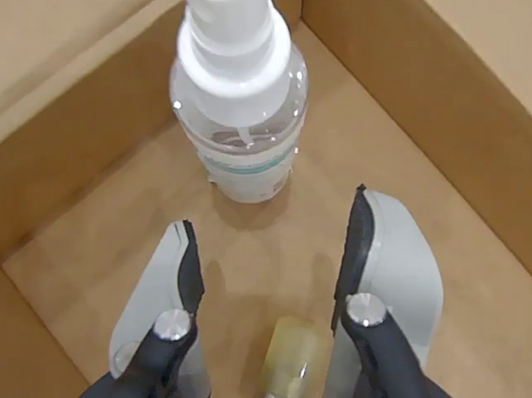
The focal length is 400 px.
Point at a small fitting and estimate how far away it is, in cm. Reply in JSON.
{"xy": [286, 374], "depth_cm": 17.4}
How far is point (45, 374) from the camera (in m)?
0.169
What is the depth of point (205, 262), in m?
0.199
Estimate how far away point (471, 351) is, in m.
0.194
